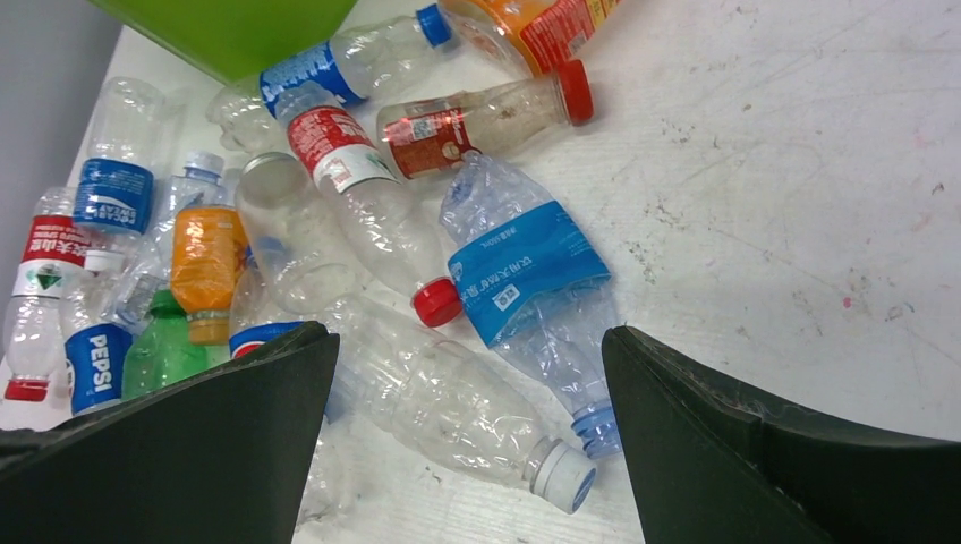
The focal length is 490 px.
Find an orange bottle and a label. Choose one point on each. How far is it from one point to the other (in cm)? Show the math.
Orange bottle: pixel (209, 229), depth ≈ 41.3 cm
Label: pixel (532, 257), depth ≈ 30.9 cm
Gap across the image ≈ 26.2 cm
Depth gap = 41.3 − 30.9 = 10.4 cm
Distance = √(gap across the image² + depth gap²) = √(26.2² + 10.4²) = 28.2 cm
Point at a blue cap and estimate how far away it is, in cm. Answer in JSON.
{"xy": [435, 27], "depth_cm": 39.3}
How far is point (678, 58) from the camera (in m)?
0.333
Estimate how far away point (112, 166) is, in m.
0.505
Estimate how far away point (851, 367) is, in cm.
24.9
